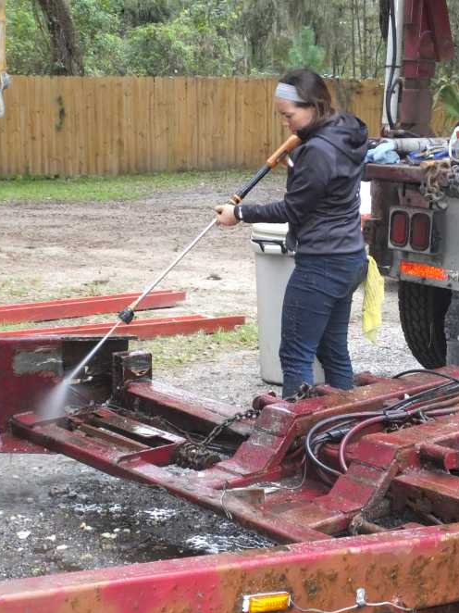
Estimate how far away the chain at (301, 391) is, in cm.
418.4
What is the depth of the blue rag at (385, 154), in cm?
534.0
